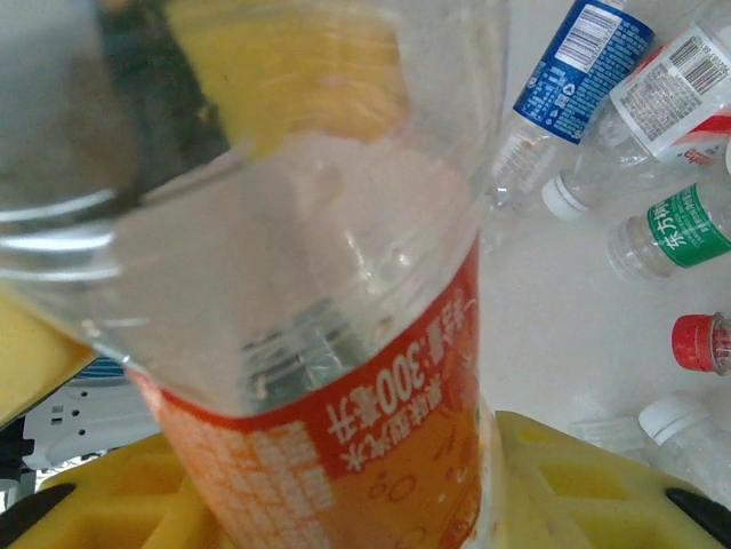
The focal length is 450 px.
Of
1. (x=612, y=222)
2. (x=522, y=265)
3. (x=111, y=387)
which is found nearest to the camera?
(x=612, y=222)

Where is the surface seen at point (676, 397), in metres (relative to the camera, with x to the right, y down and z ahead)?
(0.191, 0.075, 0.271)

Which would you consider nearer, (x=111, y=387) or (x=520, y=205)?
(x=520, y=205)

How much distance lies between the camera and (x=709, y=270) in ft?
0.859

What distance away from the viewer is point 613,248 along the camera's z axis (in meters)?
0.271

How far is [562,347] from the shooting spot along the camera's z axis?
0.338m

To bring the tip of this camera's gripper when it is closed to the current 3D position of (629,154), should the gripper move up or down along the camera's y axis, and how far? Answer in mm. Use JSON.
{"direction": "up", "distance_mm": 100}

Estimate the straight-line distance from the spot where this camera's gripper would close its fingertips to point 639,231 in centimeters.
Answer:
23.5

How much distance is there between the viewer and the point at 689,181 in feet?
0.776

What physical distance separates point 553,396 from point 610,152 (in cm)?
18.5

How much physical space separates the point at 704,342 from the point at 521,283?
15.6cm

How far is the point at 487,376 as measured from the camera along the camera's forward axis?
398 mm

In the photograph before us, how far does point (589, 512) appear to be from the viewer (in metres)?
0.058

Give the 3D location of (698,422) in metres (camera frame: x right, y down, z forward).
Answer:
(0.198, 0.087, 0.262)

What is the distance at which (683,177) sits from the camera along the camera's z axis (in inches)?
9.31

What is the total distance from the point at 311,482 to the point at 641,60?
334 mm

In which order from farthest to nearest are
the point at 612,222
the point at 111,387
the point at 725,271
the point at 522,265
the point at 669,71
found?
the point at 111,387 → the point at 522,265 → the point at 612,222 → the point at 725,271 → the point at 669,71

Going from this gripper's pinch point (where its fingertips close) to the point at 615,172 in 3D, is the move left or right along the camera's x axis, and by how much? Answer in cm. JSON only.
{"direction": "right", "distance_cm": 14.3}

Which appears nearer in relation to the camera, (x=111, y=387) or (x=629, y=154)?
(x=629, y=154)

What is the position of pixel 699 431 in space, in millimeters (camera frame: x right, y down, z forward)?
(198, 92, 261)

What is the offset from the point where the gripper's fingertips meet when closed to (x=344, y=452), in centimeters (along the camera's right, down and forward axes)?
(-0.4, -1.3, -4.2)

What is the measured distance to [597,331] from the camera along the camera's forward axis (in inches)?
12.45

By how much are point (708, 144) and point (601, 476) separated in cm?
23.0

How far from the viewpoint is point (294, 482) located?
0.168 ft

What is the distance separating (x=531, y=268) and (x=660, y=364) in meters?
0.116
